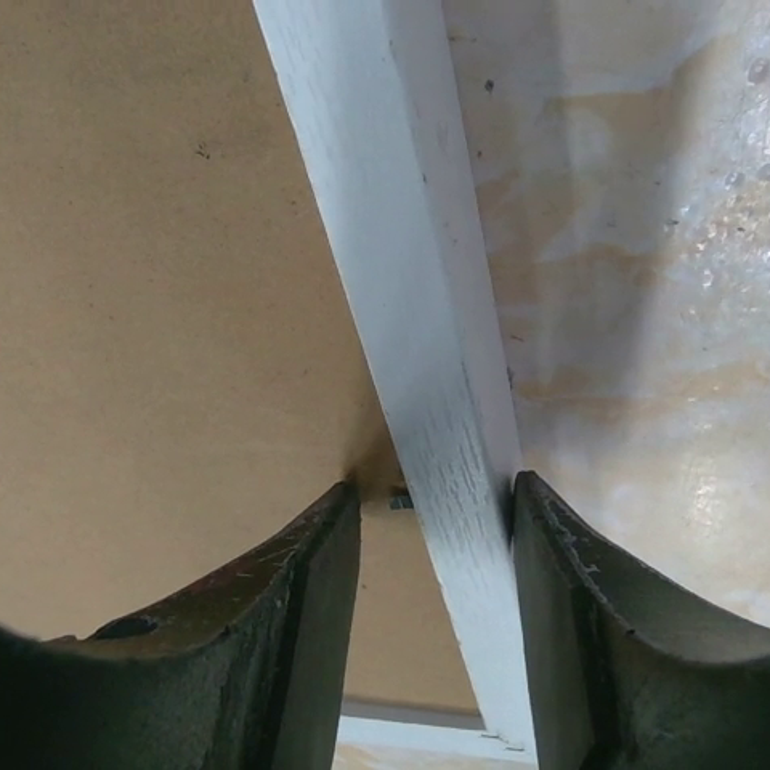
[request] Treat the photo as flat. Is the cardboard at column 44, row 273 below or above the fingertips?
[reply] Above.
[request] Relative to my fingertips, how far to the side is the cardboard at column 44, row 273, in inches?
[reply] Left: 3.1 in.
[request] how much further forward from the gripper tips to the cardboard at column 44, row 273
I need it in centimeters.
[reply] About 2.7 cm.
